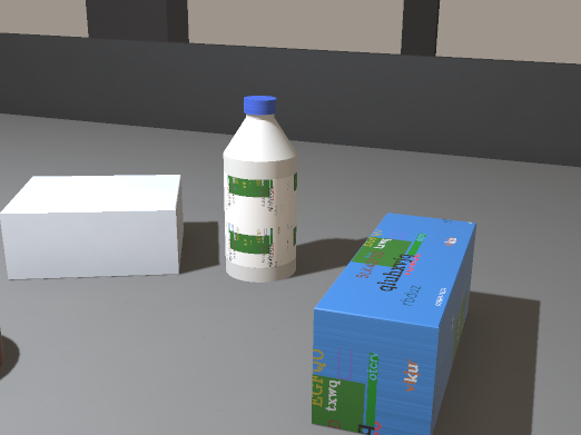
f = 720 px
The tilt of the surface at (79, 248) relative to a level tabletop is 90°.
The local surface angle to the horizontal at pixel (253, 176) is 90°.
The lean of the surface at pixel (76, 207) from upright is 88°.
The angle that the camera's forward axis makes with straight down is 72°.
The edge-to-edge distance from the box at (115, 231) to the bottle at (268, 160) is 1.8 in.
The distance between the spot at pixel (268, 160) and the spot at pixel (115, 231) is 6.4 in.
